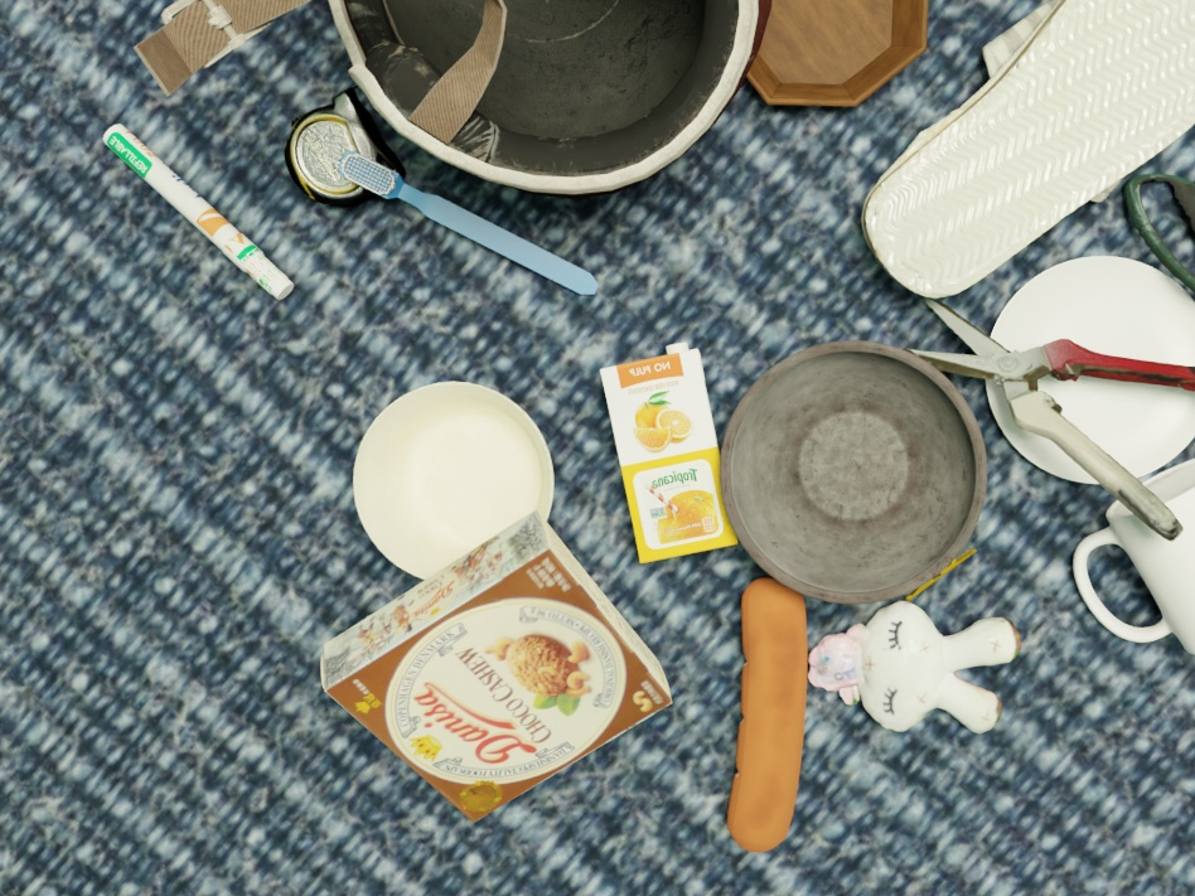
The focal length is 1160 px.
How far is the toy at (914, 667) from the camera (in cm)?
68.7
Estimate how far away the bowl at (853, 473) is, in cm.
66.6
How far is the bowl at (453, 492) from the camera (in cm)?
68.5
